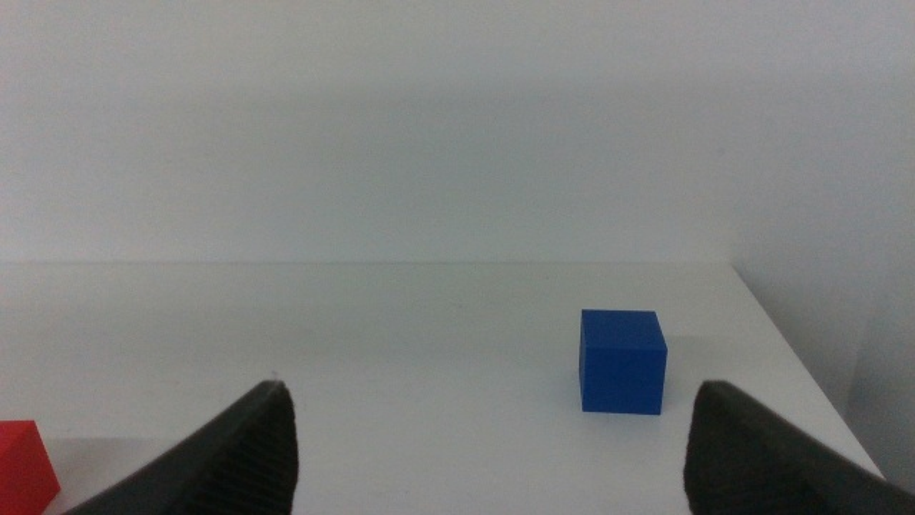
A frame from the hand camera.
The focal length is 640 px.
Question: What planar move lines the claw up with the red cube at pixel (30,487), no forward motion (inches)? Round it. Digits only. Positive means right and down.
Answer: (-9, +7)

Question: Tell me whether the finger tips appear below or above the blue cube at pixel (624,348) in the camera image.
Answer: below

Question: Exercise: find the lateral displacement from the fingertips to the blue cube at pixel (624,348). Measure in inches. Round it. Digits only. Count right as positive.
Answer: +4

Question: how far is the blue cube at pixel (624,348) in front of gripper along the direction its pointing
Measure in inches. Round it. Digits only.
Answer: 10

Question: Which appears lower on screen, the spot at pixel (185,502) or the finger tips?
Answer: the spot at pixel (185,502)

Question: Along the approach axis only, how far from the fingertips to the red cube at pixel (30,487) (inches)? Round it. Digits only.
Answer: 7

